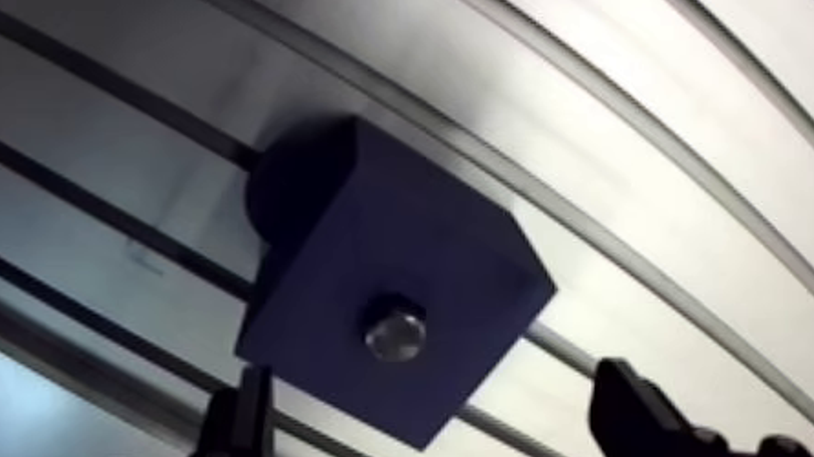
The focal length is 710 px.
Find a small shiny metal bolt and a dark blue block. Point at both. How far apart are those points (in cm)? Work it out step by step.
Small shiny metal bolt: at (396, 335), depth ≈ 20.9 cm
Dark blue block: at (383, 234), depth ≈ 20.4 cm
Gap across the image ≈ 3.0 cm
Depth gap = 20.9 - 20.4 = 0.5 cm
Total distance = sqrt(gap across the image^2 + depth gap^2) = sqrt(3.0^2 + 0.5^2) = 3.0 cm
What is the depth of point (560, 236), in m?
0.274
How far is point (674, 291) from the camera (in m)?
0.290
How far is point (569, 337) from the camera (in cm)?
29.4
